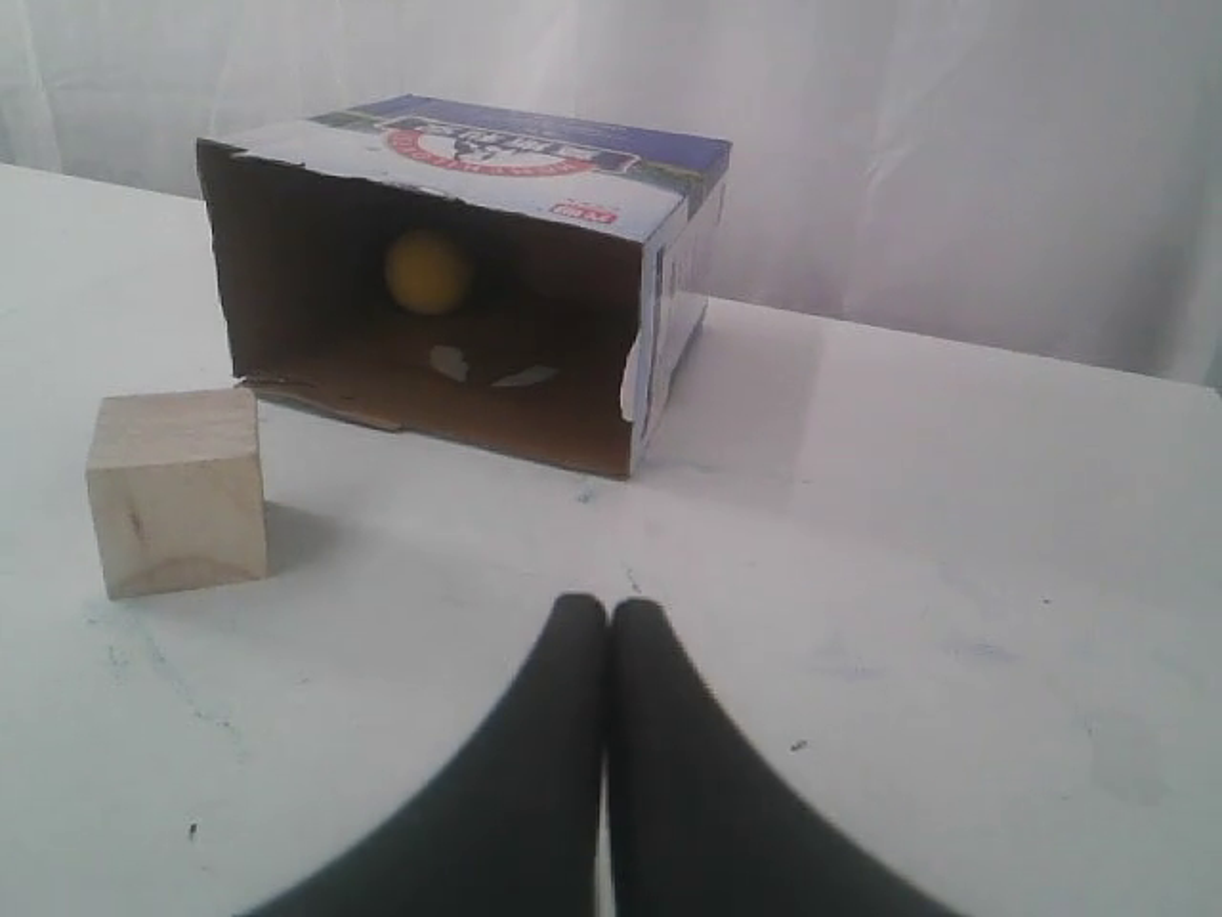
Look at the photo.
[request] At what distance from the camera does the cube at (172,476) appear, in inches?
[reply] 14.4 in
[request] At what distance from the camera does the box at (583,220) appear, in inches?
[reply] 17.4 in
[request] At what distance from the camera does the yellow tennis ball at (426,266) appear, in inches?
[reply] 24.7 in
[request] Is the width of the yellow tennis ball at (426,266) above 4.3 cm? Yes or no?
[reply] yes
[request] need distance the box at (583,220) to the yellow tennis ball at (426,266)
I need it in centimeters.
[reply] 21.6 cm
